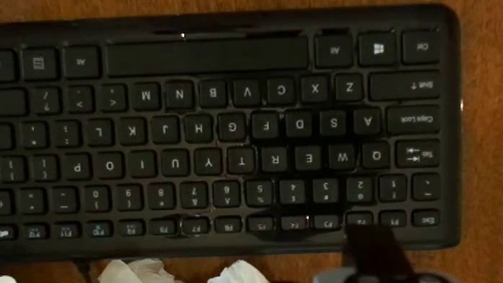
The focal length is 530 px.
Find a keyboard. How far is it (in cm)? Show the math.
Pixel: (228, 132)
Opposite edges: (126, 18), (134, 256)
Size in pixels = sqrt((134 - 126)**2 + (256 - 18)**2) = 238 px
True size ~ 13.5 cm
Depth = focal length * true size / size in pixels = 530 * 13.5 / 238 = 30.1 cm
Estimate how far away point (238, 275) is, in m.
0.312
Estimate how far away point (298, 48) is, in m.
0.289
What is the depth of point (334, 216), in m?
0.301
